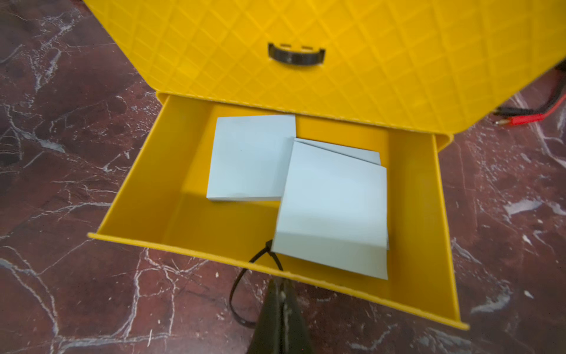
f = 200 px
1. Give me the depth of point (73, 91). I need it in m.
0.239 m
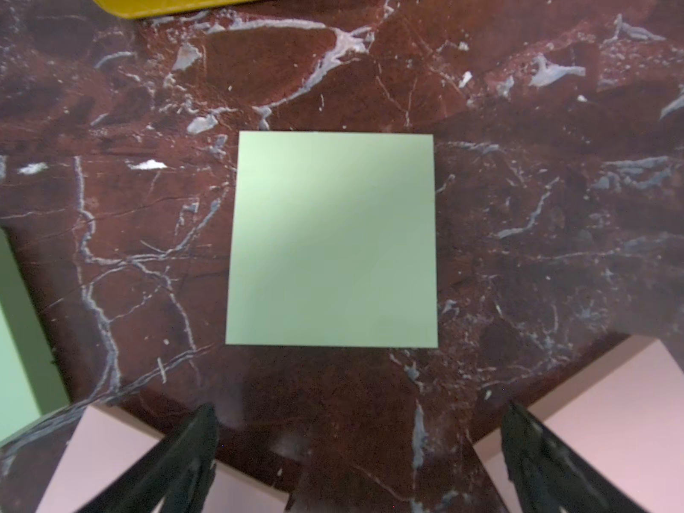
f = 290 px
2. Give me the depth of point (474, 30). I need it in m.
0.128 m
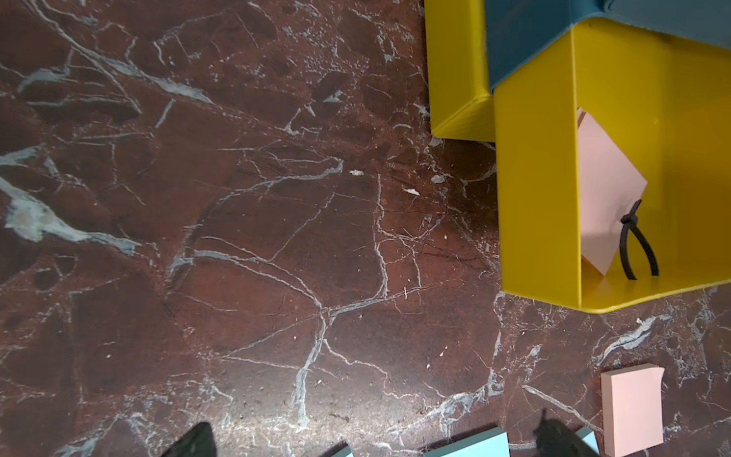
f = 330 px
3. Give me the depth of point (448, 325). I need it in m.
0.278 m
